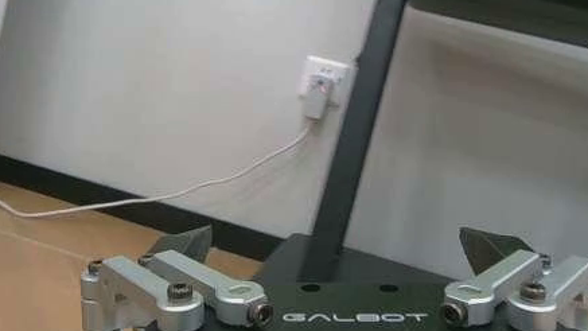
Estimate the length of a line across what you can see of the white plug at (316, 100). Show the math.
Real size ≈ 9.0 cm
Opposite edges: (313, 119), (322, 74)
Size in pixels = √((322 − 313)² + (119 − 74)²) = 46 px
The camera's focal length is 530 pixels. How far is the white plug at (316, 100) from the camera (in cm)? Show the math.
Depth = focal length × real size / size in pixels = 530 × 9.0 / 46 = 103.7 cm
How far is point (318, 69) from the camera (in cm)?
105.8
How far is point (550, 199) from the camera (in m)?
1.01
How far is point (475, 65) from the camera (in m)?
1.02
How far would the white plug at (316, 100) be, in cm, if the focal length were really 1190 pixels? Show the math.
Depth = focal length × real size / size in pixels = 1190 × 9.0 / 46 = 232.8 cm
